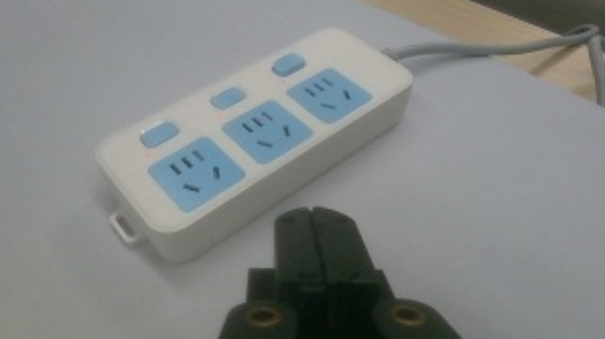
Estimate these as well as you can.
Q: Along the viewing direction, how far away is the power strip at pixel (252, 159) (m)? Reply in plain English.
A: The distance from the camera to the power strip at pixel (252, 159) is 0.209 m.
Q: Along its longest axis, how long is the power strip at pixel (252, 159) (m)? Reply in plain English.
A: The length of the power strip at pixel (252, 159) is about 0.178 m.
